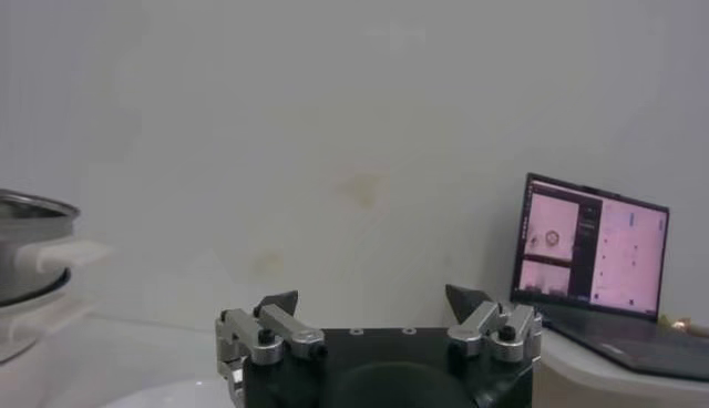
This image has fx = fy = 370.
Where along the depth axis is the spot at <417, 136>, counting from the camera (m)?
0.743 meters
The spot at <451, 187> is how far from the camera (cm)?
76.2 centimeters
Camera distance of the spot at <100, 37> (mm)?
636 millimeters
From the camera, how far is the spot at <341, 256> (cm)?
72.9 centimeters
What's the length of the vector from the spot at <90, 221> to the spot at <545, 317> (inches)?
31.5 inches
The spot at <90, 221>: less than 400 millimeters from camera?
no
